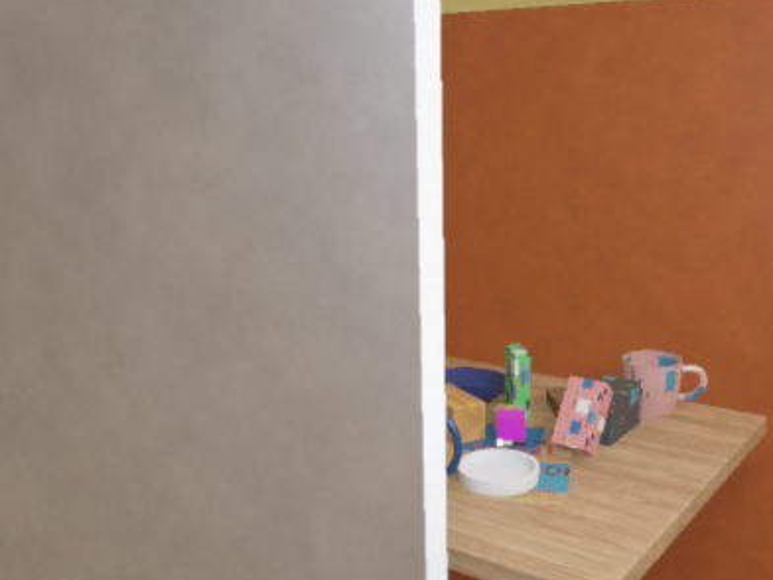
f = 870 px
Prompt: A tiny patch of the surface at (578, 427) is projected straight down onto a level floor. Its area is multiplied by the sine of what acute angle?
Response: Around 33°

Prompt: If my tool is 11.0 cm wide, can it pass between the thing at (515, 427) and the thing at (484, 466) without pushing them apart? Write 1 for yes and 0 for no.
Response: 0

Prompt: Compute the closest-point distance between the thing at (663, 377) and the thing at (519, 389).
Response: Around 14.0 cm

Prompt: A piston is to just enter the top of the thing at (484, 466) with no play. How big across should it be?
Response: Around 8.6 cm

